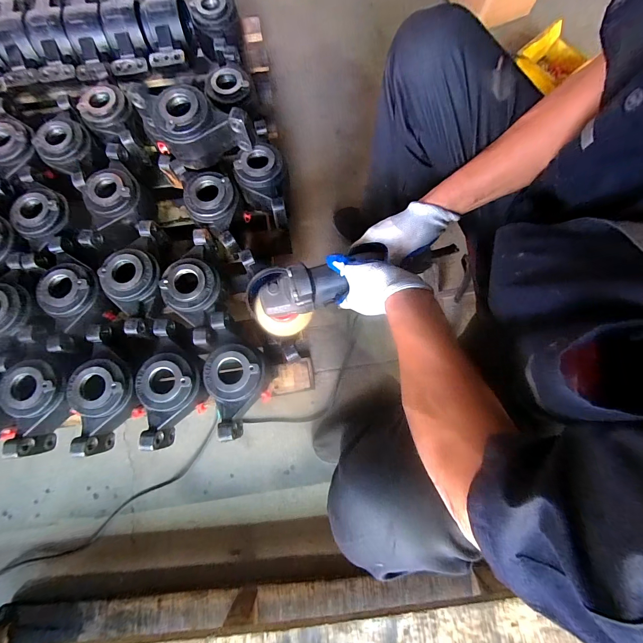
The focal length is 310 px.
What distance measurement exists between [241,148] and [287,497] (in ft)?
2.454

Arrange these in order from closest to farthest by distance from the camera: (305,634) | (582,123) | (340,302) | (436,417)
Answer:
(436,417), (582,123), (340,302), (305,634)

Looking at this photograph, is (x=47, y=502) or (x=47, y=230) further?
(x=47, y=502)

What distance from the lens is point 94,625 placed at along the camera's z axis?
0.621 metres

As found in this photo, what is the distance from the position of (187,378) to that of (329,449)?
0.335 metres

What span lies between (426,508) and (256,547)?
567mm

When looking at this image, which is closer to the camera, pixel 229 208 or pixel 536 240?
pixel 536 240

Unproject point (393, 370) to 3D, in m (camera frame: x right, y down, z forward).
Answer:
(0.172, 0.117, 0.752)

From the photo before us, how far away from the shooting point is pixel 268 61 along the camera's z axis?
902 millimetres

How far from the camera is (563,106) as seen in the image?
33.5cm

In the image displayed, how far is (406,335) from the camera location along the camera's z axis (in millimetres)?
336

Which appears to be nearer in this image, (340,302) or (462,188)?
(462,188)

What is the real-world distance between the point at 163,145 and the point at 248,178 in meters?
0.174

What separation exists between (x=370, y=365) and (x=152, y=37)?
0.939m

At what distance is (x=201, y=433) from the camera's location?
721 millimetres

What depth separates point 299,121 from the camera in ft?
2.993

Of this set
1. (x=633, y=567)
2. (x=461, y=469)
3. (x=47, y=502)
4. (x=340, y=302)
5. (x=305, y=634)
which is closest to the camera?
(x=633, y=567)

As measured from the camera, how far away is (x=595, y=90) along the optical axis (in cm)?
31.4

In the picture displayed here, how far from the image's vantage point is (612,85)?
0.293 meters

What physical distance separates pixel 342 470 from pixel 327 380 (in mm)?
449

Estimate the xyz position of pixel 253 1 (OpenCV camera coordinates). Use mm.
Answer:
(-209, -990, 974)

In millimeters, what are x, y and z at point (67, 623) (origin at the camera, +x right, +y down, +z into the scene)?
(-507, 602, 627)

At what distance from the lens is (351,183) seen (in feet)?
2.838
